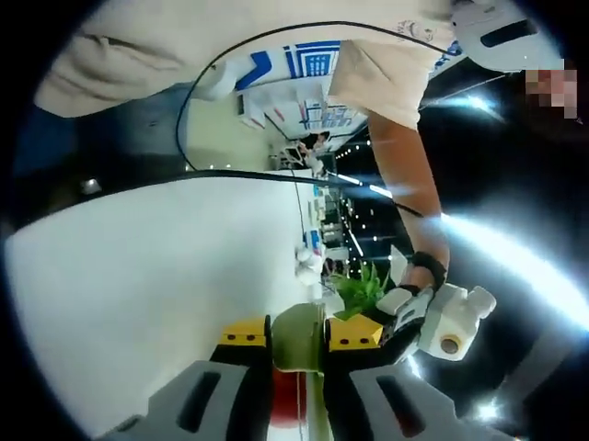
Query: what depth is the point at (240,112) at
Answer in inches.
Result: about 68.1 inches
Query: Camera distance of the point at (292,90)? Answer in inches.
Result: about 69.2 inches
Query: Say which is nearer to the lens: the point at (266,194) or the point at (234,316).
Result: the point at (234,316)
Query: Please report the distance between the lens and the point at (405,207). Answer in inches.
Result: about 9.2 inches
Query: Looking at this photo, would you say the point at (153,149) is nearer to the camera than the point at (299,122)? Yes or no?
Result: yes
